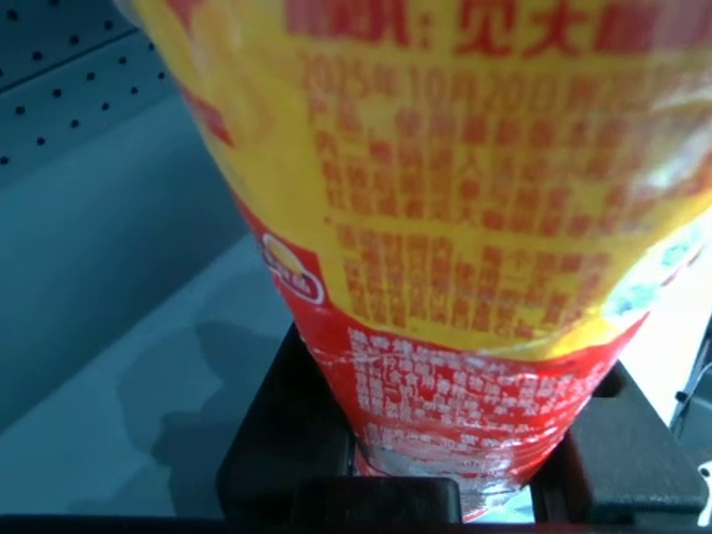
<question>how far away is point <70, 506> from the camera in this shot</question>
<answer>8.6 inches</answer>
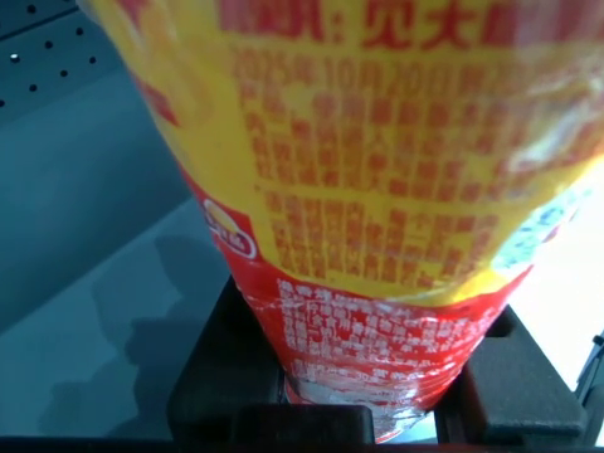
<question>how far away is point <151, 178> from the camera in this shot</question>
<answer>11.4 inches</answer>
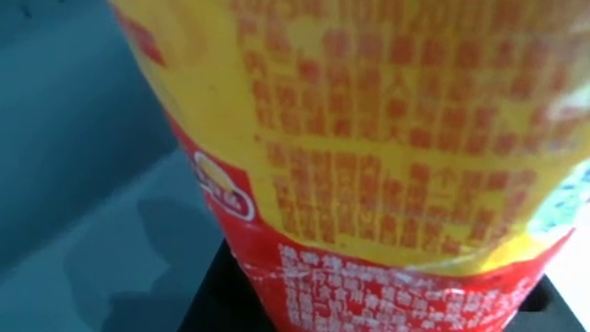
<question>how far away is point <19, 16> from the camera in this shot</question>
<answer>13.0 inches</answer>
